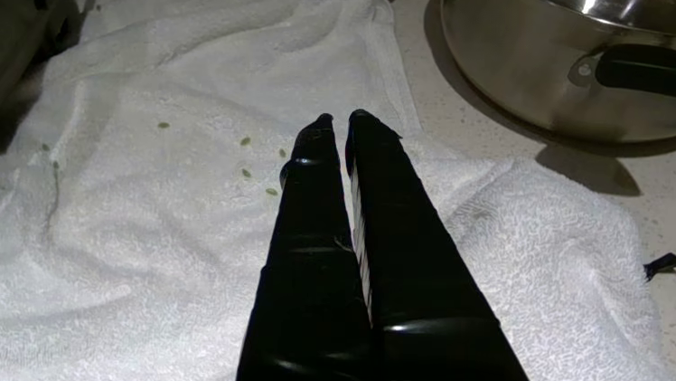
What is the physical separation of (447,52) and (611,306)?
275 millimetres

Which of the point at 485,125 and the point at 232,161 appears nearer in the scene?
the point at 232,161

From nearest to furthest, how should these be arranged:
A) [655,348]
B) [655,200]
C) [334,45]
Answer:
[655,348] < [655,200] < [334,45]

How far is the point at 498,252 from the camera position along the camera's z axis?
0.278 meters

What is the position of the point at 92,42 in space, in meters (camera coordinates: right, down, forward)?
(-0.193, -0.116, 0.442)

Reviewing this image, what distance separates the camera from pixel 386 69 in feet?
1.541

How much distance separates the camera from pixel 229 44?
46.6 cm

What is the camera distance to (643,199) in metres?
0.410

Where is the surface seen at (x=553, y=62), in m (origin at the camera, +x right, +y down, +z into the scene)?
(0.140, -0.083, 0.384)

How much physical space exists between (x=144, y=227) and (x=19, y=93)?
0.160 m

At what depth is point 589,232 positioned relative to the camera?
0.294m

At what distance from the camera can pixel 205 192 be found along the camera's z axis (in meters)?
0.371

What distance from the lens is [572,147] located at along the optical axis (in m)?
0.436

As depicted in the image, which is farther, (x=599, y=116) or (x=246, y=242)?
(x=599, y=116)

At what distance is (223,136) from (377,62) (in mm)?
147

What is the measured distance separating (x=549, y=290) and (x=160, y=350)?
0.193 meters

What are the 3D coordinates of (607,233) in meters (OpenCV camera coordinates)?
(0.134, 0.021, 0.299)

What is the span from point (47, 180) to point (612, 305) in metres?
0.331

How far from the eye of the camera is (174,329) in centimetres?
30.8

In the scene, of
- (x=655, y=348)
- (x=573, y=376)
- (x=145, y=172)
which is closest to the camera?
(x=573, y=376)

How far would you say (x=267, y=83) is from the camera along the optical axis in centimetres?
44.4

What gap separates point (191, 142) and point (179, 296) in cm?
11.9
